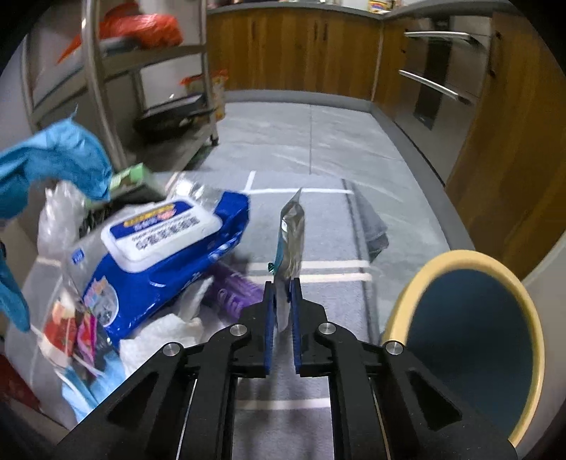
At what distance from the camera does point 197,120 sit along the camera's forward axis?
0.781 metres

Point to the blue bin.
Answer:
(471, 318)

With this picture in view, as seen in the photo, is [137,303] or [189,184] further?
[189,184]

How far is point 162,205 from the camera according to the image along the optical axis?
6.56 inches

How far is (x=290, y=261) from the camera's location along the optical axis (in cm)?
12.3

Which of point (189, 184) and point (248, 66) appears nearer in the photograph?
point (189, 184)

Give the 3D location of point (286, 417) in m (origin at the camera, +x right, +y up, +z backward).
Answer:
(0.002, -0.135, -0.118)

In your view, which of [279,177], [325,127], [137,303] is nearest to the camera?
[137,303]

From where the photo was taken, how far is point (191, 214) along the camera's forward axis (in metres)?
0.172

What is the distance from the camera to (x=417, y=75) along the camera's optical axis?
615mm

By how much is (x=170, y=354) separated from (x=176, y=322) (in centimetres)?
5.7

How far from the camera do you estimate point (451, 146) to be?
0.489 m

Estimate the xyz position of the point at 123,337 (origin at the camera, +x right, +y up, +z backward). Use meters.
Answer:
(-0.096, -0.062, -0.092)

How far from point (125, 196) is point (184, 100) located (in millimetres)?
768

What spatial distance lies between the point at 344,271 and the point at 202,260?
0.132 metres

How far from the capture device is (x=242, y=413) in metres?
0.118

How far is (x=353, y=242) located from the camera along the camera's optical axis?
22.9 cm

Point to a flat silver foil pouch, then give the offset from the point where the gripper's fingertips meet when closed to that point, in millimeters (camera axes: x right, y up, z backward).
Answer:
(292, 241), offset (3, 32, 5)

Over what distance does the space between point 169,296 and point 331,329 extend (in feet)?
0.316
